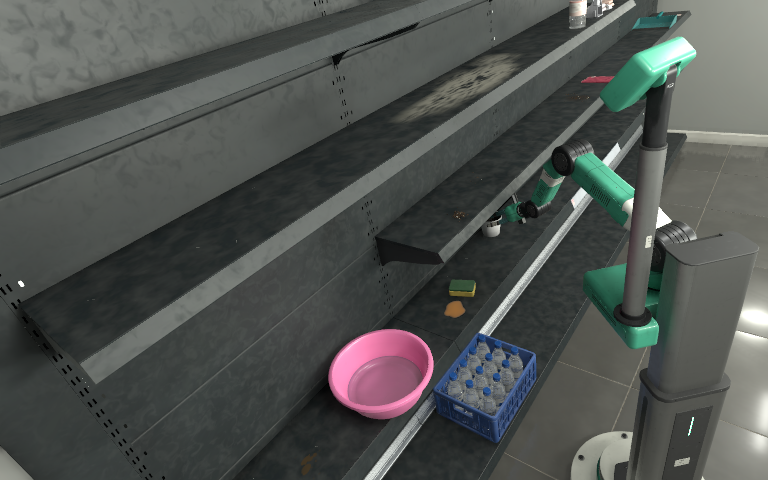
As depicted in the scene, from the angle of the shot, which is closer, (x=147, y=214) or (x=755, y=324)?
(x=147, y=214)

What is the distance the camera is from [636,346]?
1.216m

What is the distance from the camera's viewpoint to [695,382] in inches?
50.12

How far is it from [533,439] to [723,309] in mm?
1176

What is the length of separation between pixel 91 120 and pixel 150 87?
15.2 centimetres

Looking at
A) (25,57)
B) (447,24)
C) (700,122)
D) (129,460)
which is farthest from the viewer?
(700,122)

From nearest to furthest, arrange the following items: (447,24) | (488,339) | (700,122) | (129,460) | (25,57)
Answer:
(25,57) → (129,460) → (447,24) → (488,339) → (700,122)

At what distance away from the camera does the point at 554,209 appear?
2.212 meters

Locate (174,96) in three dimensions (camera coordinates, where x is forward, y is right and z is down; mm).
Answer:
(676, -303, -208)

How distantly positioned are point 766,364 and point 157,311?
2610 mm

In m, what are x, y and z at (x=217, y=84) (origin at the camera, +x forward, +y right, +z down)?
(0.720, -0.257, -0.240)

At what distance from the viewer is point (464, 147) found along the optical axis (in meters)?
1.922

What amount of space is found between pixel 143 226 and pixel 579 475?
1820 mm

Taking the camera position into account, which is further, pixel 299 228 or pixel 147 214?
pixel 147 214

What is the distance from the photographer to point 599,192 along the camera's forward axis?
1385 mm

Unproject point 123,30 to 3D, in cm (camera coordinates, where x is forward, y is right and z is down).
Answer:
(87.4, -48.7, -39.1)

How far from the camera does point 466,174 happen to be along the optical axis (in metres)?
1.862

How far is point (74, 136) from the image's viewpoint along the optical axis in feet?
1.930

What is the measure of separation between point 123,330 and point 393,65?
1119 mm

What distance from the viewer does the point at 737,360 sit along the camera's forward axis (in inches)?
87.16

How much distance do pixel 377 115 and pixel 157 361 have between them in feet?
2.919

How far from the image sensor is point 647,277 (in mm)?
1140

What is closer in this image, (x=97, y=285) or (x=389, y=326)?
(x=97, y=285)
